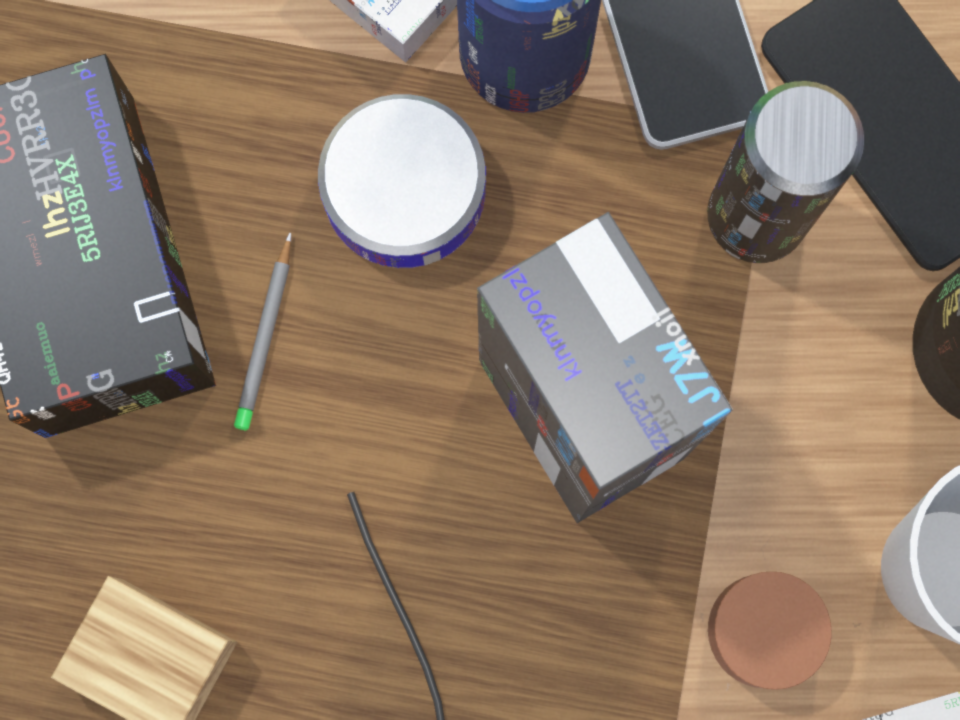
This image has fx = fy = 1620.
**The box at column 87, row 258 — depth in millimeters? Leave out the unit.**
778

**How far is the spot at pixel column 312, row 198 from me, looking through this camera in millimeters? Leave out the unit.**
850

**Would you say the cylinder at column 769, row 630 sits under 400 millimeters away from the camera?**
No.

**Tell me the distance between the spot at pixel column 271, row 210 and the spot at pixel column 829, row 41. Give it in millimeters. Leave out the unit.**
308

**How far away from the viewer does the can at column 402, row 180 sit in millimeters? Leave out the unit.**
816

